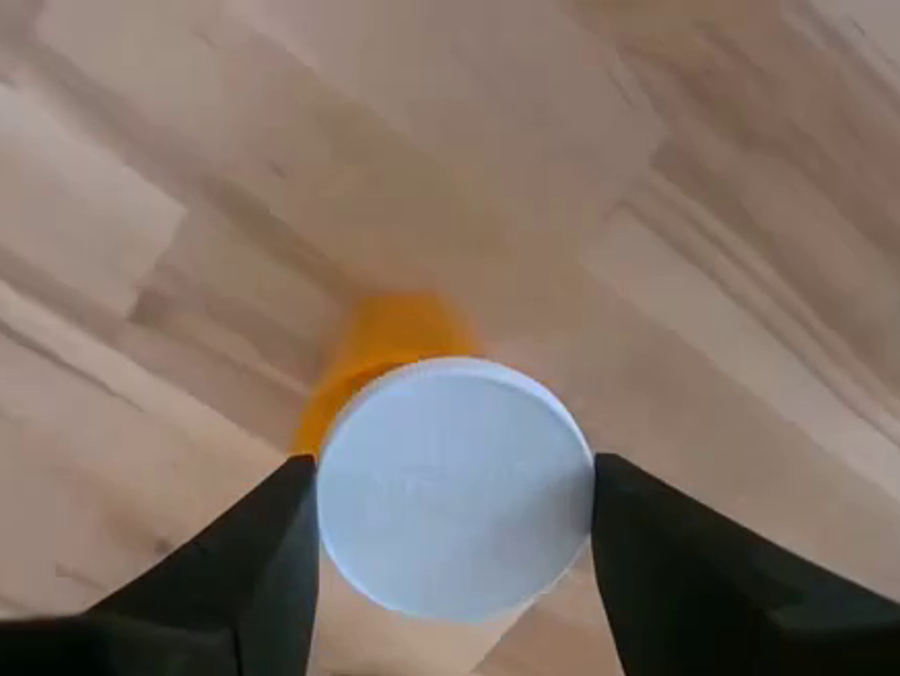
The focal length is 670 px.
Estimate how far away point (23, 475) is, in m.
0.189
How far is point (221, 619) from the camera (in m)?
0.062
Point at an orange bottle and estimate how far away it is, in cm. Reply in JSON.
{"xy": [452, 485], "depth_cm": 10.0}
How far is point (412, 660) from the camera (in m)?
0.209
